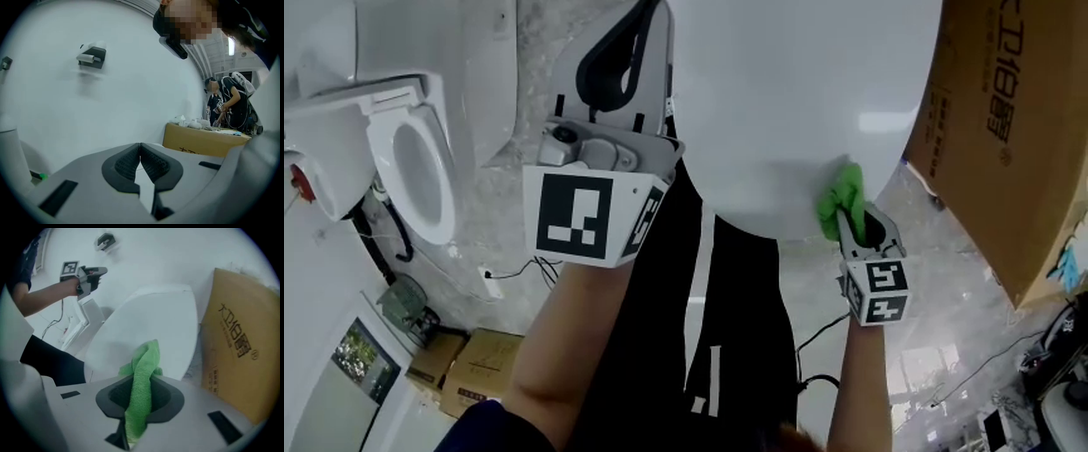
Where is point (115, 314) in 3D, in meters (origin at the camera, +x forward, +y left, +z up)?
(0.349, 0.145, 0.146)

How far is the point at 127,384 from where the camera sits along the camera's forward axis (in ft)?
0.262

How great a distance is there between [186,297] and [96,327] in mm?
1000

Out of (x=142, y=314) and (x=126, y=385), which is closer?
(x=126, y=385)

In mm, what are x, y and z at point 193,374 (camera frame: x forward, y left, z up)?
(440, -444, -299)

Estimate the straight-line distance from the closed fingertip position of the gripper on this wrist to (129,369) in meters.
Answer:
0.014

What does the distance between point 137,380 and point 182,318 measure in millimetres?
212

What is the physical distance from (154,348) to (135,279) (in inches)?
29.44

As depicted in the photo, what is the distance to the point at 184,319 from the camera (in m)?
0.184

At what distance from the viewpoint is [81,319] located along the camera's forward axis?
27.81 inches

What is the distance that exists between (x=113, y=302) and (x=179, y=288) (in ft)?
2.782

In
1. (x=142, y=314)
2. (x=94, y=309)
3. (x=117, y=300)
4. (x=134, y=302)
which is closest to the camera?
(x=142, y=314)

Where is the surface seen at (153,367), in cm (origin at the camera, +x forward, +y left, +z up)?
(10.2, -1.9, -4.4)

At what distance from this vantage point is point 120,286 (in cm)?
62.8

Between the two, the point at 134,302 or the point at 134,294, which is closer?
the point at 134,302

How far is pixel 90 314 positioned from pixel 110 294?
14.78 inches

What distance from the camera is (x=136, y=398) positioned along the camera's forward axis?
7.6cm

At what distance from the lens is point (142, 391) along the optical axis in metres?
0.080

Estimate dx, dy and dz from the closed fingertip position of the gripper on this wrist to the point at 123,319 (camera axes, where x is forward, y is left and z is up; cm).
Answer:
(18.1, 7.1, 14.6)

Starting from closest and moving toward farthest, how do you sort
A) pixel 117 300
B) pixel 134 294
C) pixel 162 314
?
pixel 162 314, pixel 134 294, pixel 117 300

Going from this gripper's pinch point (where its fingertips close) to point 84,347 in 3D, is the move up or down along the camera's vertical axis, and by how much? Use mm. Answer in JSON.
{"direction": "down", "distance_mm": 50}

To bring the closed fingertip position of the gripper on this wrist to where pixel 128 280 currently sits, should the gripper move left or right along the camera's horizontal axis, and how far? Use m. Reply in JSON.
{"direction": "left", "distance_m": 0.124}

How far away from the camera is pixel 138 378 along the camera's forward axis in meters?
0.090

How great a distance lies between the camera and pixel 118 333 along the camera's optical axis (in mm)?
244

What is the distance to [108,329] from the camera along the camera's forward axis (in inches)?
11.09

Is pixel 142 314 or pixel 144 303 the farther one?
pixel 144 303

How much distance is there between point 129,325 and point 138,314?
0.226 feet
